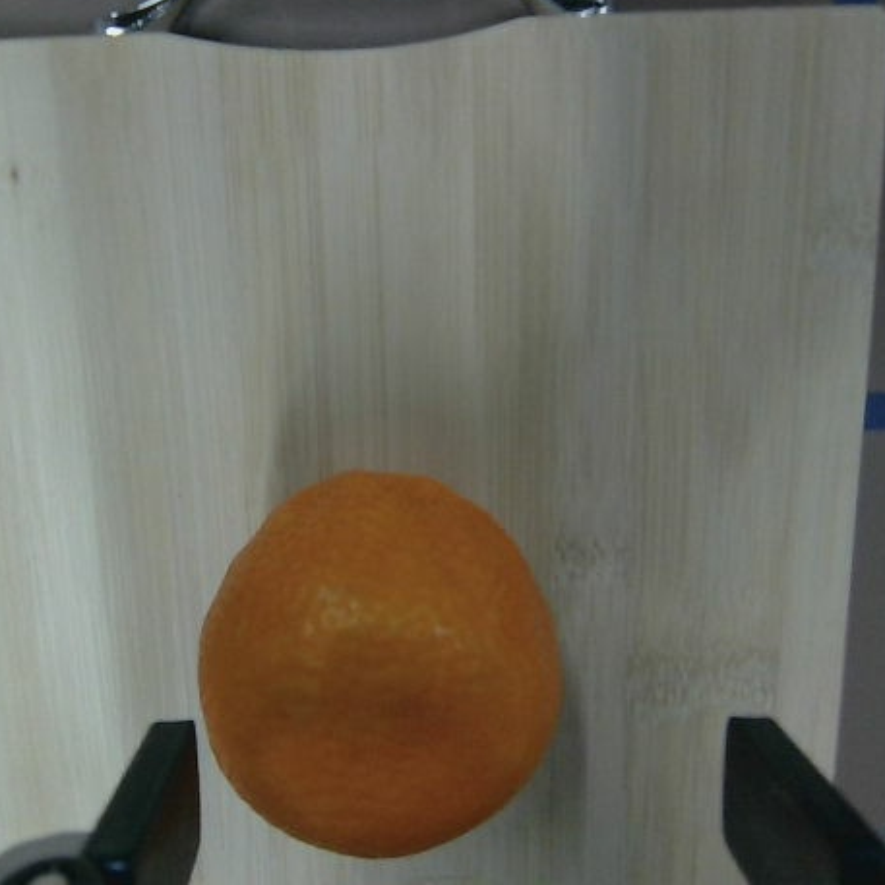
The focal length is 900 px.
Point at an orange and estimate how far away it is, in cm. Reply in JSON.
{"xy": [382, 657], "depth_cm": 16.0}
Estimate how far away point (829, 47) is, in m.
0.190
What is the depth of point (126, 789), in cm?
12.4
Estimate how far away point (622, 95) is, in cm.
19.3
